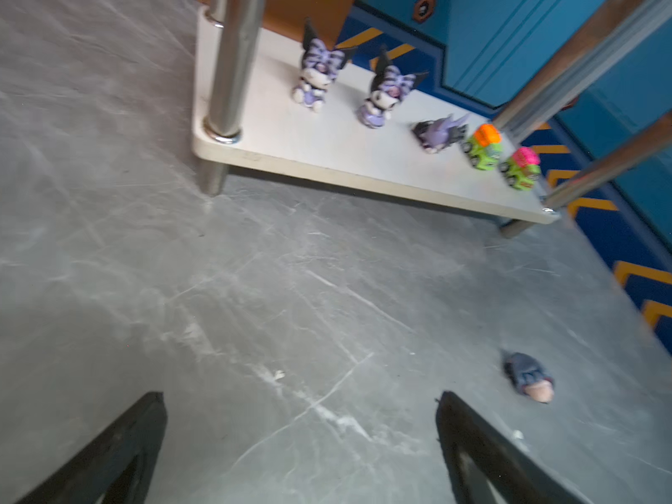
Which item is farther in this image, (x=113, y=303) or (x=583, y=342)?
(x=583, y=342)

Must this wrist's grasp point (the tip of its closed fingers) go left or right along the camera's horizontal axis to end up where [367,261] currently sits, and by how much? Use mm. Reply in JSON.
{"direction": "right", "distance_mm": 43}

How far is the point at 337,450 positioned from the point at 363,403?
4.0 centimetres

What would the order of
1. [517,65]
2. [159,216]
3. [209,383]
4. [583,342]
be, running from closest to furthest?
[209,383], [159,216], [583,342], [517,65]

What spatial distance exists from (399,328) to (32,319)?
0.924 ft

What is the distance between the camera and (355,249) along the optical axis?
311 millimetres

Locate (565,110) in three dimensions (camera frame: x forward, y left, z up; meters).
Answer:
(0.780, -0.570, 0.335)

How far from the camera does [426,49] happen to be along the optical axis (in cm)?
61.0

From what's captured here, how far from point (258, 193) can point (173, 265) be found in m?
0.11

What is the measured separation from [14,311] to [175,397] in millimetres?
107

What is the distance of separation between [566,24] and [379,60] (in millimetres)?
640

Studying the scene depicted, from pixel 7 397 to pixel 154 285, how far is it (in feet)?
0.29

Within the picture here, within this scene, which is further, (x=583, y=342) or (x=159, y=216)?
(x=583, y=342)

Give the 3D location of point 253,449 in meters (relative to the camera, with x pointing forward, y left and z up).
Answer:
(0.180, 0.054, -0.120)

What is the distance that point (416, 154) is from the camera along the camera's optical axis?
338 millimetres

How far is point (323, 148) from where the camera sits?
257 millimetres

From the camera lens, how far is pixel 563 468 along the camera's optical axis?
311mm

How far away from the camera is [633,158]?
1.227 feet

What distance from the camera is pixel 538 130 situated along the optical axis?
32.64 inches

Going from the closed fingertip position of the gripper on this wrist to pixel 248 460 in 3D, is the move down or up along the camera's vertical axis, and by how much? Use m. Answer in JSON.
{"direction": "down", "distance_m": 0.075}

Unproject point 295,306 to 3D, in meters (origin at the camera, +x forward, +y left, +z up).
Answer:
(0.242, 0.037, -0.044)

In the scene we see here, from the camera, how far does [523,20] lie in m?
0.62

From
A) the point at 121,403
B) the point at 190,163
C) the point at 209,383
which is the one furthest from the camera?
the point at 190,163

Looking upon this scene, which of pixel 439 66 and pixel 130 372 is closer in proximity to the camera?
pixel 130 372

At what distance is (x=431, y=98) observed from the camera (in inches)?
17.66

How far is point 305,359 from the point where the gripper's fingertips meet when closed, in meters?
0.13

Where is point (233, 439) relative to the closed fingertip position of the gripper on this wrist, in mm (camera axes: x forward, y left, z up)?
(81, 55, -64)
